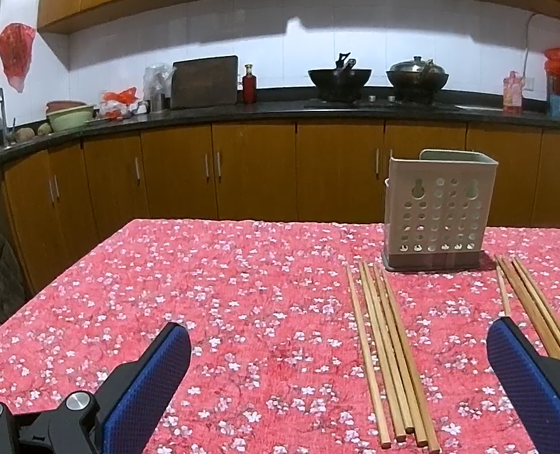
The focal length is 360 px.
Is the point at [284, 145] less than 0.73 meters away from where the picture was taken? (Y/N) N
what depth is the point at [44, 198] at approx. 1.41 meters
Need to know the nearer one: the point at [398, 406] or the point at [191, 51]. the point at [398, 406]
